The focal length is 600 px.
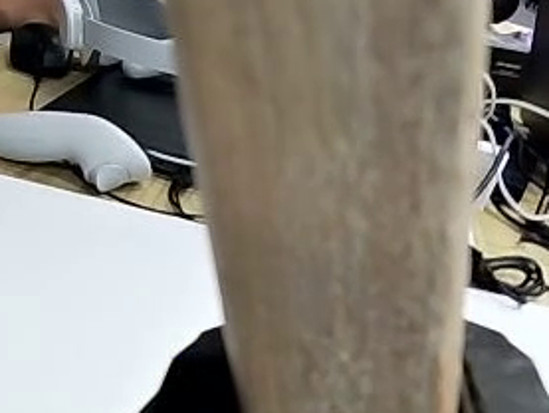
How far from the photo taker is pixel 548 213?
72.0 centimetres

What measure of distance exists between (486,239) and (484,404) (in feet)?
1.94

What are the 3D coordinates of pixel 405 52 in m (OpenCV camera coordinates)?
(0.011, -0.012, 0.050)

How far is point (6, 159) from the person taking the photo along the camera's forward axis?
529 mm

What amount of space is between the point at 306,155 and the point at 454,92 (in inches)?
0.53

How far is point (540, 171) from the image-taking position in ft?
2.69

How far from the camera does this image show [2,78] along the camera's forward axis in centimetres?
68.3

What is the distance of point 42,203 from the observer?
46.9 cm

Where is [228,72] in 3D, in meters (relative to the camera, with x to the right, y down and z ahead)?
(-0.003, -0.011, 0.052)

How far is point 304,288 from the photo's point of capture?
57 mm

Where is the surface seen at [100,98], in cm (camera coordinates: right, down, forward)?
(-16.1, -9.7, 62.2)

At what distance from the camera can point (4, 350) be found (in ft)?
1.09

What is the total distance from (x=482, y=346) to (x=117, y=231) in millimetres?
411

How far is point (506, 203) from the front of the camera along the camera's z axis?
70.2 cm

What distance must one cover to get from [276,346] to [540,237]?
2.150 ft

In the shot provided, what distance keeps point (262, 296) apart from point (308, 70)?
0.02 m

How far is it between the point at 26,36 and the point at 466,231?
29.45 inches

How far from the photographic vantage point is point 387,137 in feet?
0.17
